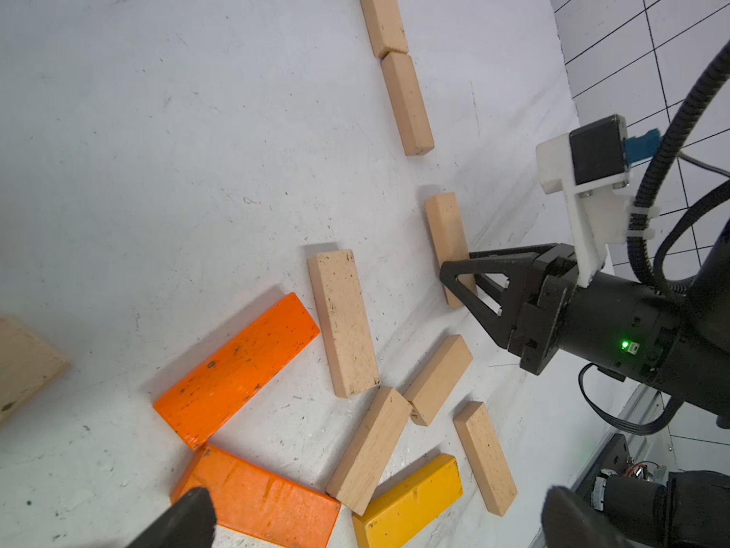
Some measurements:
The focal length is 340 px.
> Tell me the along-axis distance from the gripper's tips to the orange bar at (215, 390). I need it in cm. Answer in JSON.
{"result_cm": 7.5}
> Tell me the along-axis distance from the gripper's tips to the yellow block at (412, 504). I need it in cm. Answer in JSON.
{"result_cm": 9.3}
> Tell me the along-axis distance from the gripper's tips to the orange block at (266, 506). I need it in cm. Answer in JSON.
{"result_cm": 5.5}
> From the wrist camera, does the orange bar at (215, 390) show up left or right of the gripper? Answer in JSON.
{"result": "left"}
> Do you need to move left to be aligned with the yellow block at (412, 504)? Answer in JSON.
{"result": false}
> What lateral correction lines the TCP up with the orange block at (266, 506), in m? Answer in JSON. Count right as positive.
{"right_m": -0.053}
